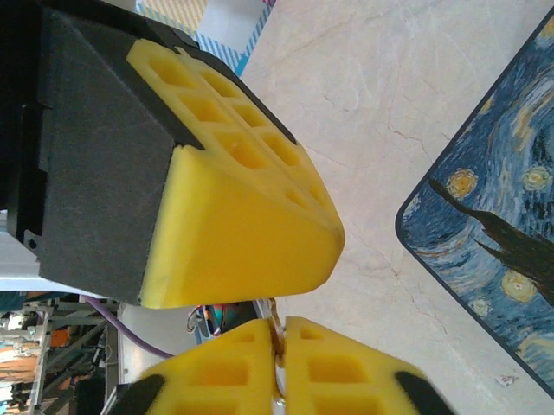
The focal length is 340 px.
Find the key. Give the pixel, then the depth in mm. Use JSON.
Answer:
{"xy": [275, 333], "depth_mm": 80}

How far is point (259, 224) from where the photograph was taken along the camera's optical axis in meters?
0.064

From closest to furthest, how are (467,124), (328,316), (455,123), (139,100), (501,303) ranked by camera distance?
1. (139,100)
2. (501,303)
3. (467,124)
4. (455,123)
5. (328,316)

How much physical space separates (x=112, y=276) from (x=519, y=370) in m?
0.214

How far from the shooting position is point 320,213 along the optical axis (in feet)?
0.239

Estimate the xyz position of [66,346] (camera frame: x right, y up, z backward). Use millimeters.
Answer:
(-1846, -1228, -3008)

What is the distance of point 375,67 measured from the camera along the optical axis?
0.310 m

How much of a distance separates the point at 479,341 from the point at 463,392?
1.32 inches

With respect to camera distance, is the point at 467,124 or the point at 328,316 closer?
the point at 467,124

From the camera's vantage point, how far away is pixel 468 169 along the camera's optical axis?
0.149 metres

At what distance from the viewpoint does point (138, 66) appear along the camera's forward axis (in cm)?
6.5

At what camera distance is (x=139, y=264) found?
65 mm

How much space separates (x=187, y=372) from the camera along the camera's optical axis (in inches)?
2.54

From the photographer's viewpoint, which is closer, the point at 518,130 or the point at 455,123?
the point at 518,130

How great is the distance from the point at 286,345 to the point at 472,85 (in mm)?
236

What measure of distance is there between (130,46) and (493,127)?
0.469 feet

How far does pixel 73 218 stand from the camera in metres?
0.072

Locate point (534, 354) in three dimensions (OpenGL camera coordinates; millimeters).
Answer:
(92, -52, -119)
